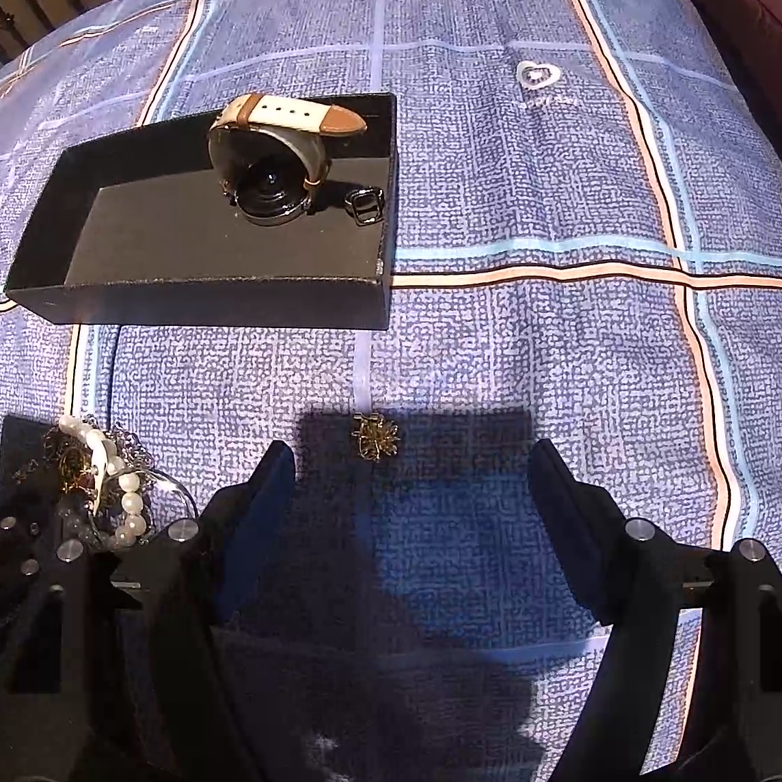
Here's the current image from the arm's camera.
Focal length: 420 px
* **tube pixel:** not in view
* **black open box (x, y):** column 204, row 300
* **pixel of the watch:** column 273, row 166
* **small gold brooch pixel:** column 374, row 437
